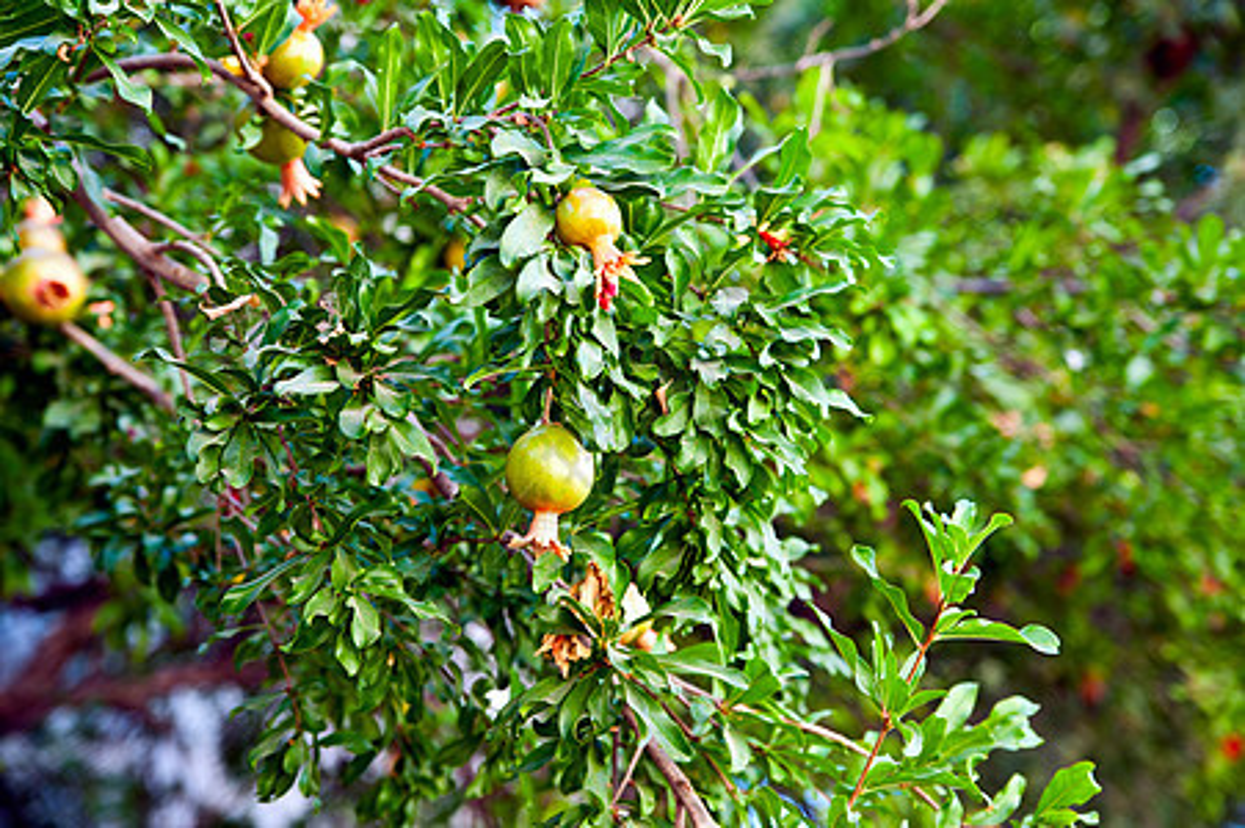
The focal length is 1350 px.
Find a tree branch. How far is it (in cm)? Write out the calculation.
Location: (302, 125)
Opposite edges: (122, 59), (484, 222)
Size in the image = sqrt((484 - 122)^2 + (222 - 59)^2) = 397 px
Actual size ≈ 22.3 cm
Distance from the camera = focal length * actual size / size in the image = 1350 * 22.3 / 397 = 75.8 cm
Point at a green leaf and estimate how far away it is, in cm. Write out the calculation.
Location: (1003, 633)
Opposite edges: (939, 630), (1058, 641)
Size in the image = sqrt((1058 - 939)^2 + (641 - 630)^2) = 120 px
Actual size ≈ 5.9 cm
Distance from the camera = focal length * actual size / size in the image = 1350 * 5.9 / 120 = 66.4 cm
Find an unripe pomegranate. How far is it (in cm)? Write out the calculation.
Location: (547, 481)
Opposite edges: (545, 550), (553, 423)
Size in the image = sqrt((553 - 545)^2 + (550 - 423)^2) = 127 px
Actual size ≈ 6.3 cm
Distance from the camera = focal length * actual size / size in the image = 1350 * 6.3 / 127 = 67.0 cm
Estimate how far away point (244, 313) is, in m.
0.78
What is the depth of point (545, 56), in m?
0.67
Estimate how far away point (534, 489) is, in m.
0.67
